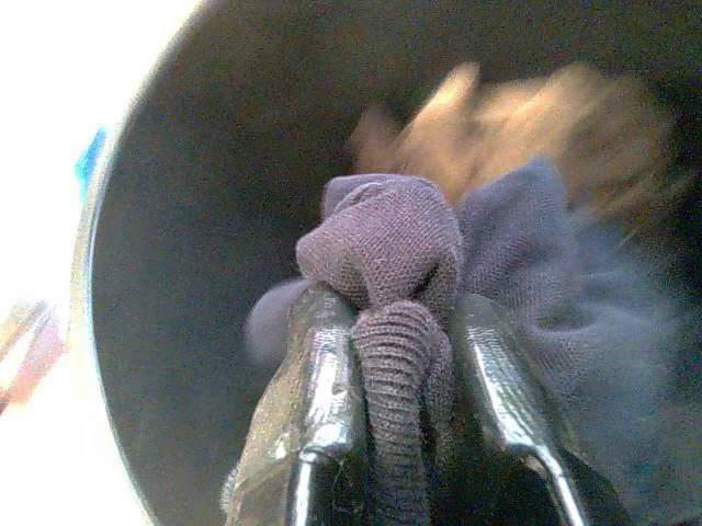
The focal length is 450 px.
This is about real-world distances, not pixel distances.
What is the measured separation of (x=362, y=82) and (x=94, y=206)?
160mm

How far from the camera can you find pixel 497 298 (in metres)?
0.10

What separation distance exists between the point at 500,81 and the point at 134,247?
21.8 centimetres

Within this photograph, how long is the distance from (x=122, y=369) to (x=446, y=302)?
167 millimetres

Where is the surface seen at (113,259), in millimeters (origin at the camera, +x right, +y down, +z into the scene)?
(-112, -3, 208)

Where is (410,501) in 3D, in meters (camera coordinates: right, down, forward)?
(0.008, 0.033, 0.062)

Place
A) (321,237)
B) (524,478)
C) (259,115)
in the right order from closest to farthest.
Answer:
(524,478) < (321,237) < (259,115)

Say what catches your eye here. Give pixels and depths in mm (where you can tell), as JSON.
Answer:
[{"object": "blurred tan cloth", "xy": [548, 119]}, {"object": "bunched purple-grey garment", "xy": [384, 247], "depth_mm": 82}]

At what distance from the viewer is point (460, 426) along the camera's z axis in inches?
2.52

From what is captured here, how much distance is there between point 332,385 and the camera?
0.199ft

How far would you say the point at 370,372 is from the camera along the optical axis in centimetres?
6.7

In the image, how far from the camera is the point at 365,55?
249mm

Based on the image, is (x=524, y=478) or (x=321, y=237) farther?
(x=321, y=237)

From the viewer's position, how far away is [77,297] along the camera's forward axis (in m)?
0.19

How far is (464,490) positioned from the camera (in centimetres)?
6.3

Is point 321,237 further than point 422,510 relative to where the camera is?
Yes

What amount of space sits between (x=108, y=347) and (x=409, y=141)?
20.7 centimetres

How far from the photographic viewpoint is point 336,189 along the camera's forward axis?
115 millimetres
